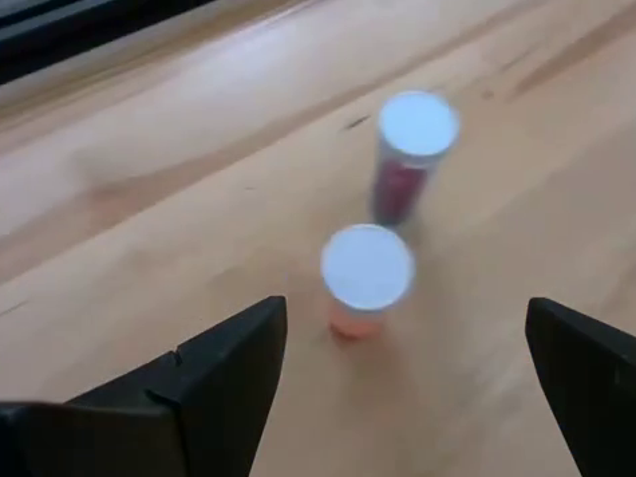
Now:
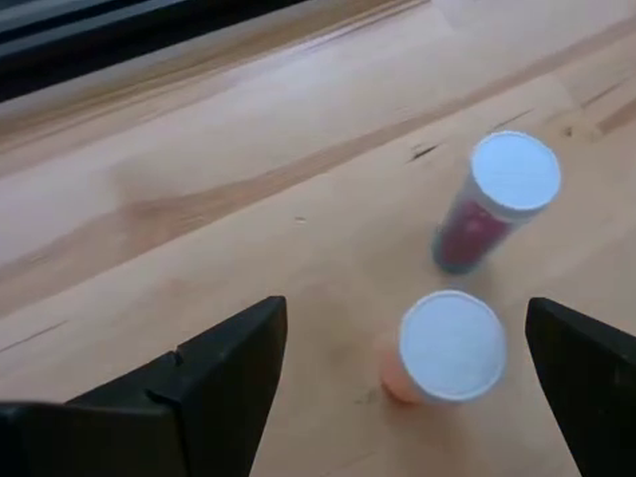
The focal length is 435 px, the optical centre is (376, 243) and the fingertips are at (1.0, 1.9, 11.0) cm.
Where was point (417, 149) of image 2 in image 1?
[353, 119]
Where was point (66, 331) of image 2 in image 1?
[38, 305]
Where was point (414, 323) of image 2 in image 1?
[336, 254]
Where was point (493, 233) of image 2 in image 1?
[412, 184]
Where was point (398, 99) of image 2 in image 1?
[334, 75]
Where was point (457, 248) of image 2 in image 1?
[384, 201]
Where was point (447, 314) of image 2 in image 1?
[363, 245]
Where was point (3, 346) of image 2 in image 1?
out of view
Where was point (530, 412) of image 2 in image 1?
[453, 335]
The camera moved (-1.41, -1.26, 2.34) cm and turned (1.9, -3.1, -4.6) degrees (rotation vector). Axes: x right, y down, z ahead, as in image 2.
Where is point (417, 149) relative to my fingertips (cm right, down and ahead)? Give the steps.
In image 1: (353, 119)
Lens distortion: small
Corrected for the turn = (353, 119) rotated by (-1.9, 3.1, 4.6) degrees = (386, 134)
Disparity in x = 386 - 417 = -31 px
Pixels from centre = 386 - 376 = 10 px
Depth = (focal length * move right - pixels from centre * move ahead) / disparity = (435 * (-1.41) - 10 * 2.34) / (-31) = (-613.35 - 23.4) / (-31) = -636.75 / (-31) = 20.5 cm
Right of the camera = (x - centre x) * depth / focal length = (417 - 376) * 20.5 / 435 = 1.9 cm
Down from the camera = (y - centre y) * depth / focal length = (149 - 243) * 20.5 / 435 = -4.4 cm
Offset = (right, down, depth) - fingertips = (1.9, -4.4, 20.5) - (1.0, 1.9, 11.0) = (0.9, -6.3, 9.5) cm
Is that point where the fingertips would close? no
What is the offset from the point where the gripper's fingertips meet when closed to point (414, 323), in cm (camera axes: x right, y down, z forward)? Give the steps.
In image 1: (336, 254)
Lens distortion: small
Corrected for the turn = (336, 254) rotated by (-1.9, 3.1, 4.6) degrees = (358, 266)
Disparity in y = 266 - 323 = -57 px
Pixels from centre = 266 - 243 = 23 px
Depth = (focal length * move down - pixels from centre * move ahead) / disparity = (435 * (-1.26) - 23 * 2.34) / (-57) = (-548.1 - 53.82) / (-57) = -601.92 / (-57) = 10.6 cm
Right of the camera = (x - centre x) * depth / focal length = (414 - 376) * 10.6 / 435 = 0.9 cm
Down from the camera = (y - centre y) * depth / focal length = (323 - 243) * 10.6 / 435 = 1.9 cm
Offset = (right, down, depth) - fingertips = (0.9, 1.9, 10.6) - (1.0, 1.9, 11.0) = (-0.1, 0.0, -0.4) cm
Is that point where the fingertips would close? yes
